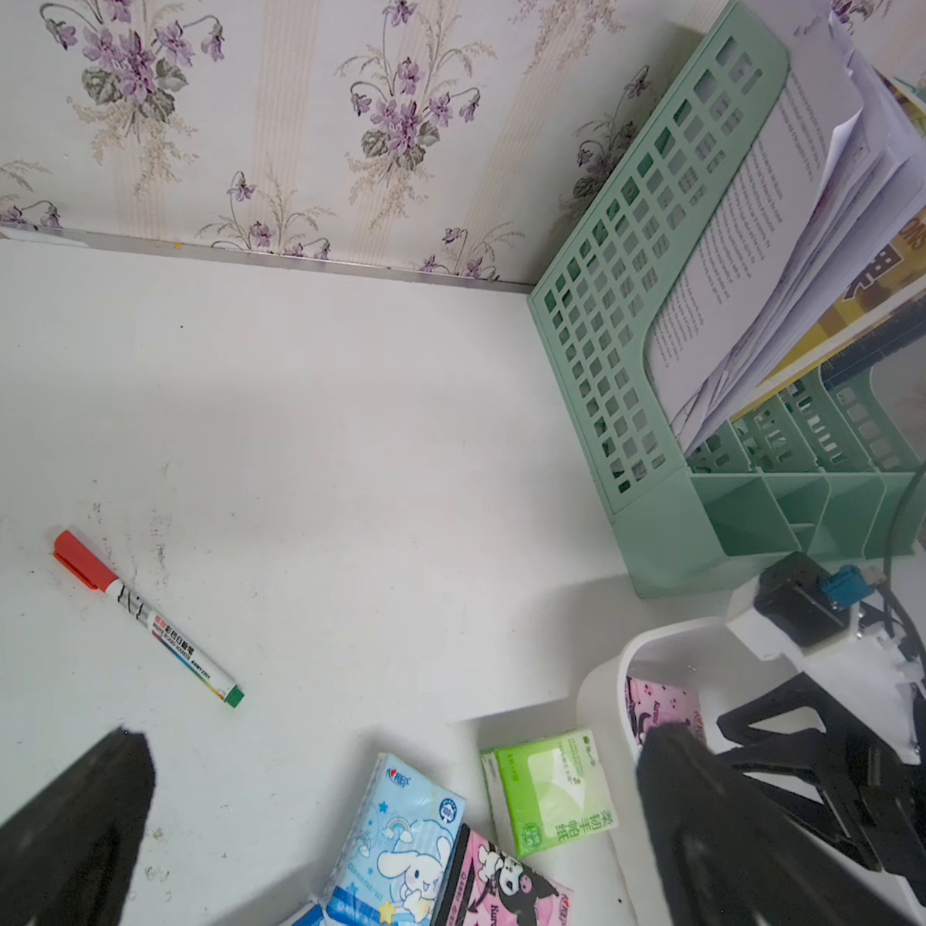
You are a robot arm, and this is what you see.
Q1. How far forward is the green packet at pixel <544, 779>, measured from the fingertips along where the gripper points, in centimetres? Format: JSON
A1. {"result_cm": 13.7}

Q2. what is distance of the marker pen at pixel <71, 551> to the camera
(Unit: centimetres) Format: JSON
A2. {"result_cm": 31.0}

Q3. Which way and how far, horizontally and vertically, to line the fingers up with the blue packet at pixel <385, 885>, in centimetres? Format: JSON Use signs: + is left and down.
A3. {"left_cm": 0.7, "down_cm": 21.7}

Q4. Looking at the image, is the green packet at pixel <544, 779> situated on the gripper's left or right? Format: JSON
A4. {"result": "right"}

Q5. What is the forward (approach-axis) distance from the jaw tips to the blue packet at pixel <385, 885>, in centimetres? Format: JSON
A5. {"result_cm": 8.3}

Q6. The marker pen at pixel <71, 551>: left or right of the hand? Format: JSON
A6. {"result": "left"}

